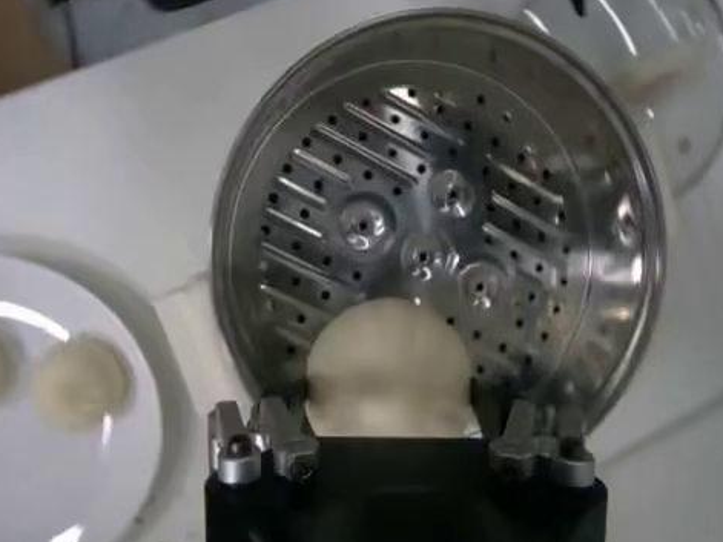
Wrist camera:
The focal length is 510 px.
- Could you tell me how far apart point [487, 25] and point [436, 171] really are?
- Best guess: 4.1 inches.
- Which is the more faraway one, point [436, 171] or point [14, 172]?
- It would be point [14, 172].
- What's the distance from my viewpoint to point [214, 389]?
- It's 12.4 inches away.
